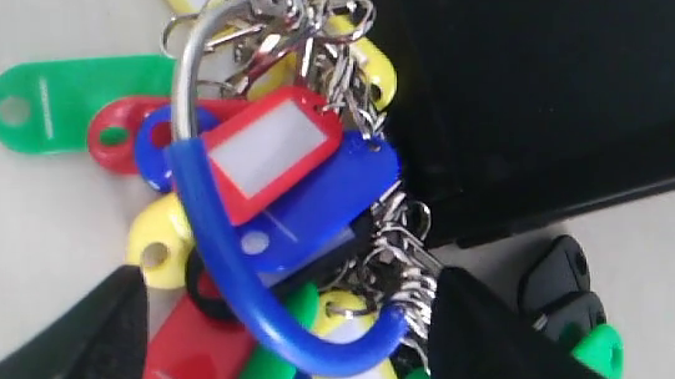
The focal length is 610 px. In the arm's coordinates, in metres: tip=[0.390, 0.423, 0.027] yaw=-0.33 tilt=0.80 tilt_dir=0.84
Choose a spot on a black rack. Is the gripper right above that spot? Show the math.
Black rack: pixel (523, 34)
Where the gripper would land: (258, 318)
Gap right in the image ≈ 0.048 m
Gap up in the image ≈ 0.062 m
Image right, in the arm's axes = (cos(yaw), sin(yaw)) = (cos(-0.33), sin(-0.33)) = (0.946, -0.324)
Image up, in the arm's axes = (-sin(yaw), cos(yaw)) = (0.324, 0.946)
Move = gap right × image right + gap up × image up = 0.048 × (0.946, -0.324) + 0.062 × (0.324, 0.946) = (0.065, 0.043) m
New position = tip + move = (0.390, 0.423) + (0.065, 0.043) = (0.455, 0.466) m
Distance to move = √(0.065² + 0.043²) = 0.078 m
Lined up (within 0.02 m)? 0.078 ≥ 0.02, so no
